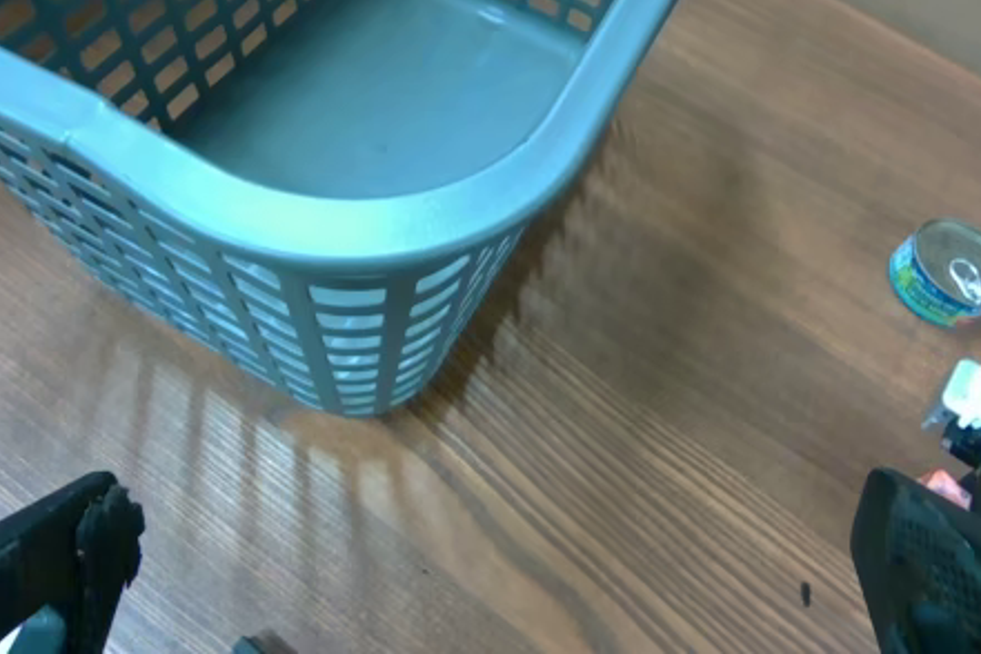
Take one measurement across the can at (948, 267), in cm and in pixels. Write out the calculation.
Real span ~ 7.3 cm
Edge pixels: (921, 226), (980, 315)
Apparent span = sqrt((980 - 921)**2 + (315 - 226)**2) = 107 px
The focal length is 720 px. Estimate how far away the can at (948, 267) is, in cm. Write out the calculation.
Depth = focal length * real span / apparent span = 720 * 7.3 / 107 = 49.1 cm
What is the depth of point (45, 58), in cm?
36.1
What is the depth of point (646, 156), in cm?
56.7
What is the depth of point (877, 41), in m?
0.687
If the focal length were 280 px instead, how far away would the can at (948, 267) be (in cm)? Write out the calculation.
Depth = focal length * real span / apparent span = 280 * 7.3 / 107 = 19.1 cm
